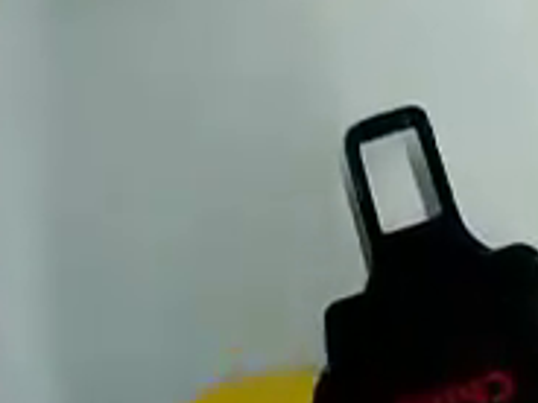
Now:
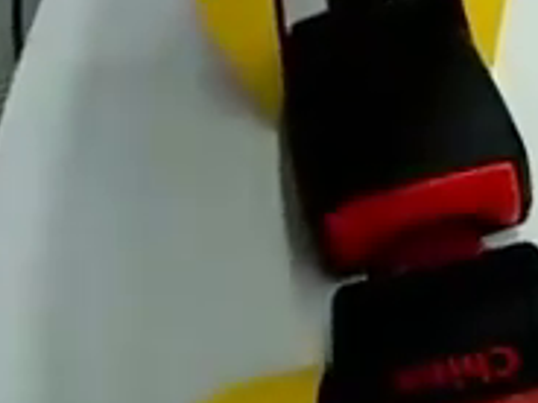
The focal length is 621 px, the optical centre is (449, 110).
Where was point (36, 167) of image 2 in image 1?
out of view
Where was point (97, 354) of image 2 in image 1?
[88, 14]
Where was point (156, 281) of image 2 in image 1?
out of view
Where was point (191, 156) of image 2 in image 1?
out of view
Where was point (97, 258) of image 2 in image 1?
out of view
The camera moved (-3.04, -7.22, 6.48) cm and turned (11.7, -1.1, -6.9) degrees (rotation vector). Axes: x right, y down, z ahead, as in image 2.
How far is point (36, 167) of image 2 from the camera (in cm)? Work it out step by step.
Same point in image 1: out of view, so can't triangulate
Depth: about 17.1 cm
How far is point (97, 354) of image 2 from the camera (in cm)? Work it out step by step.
Same point in image 1: (88, 14)
Lens distortion: too large to triangulate
Depth: about 13.2 cm
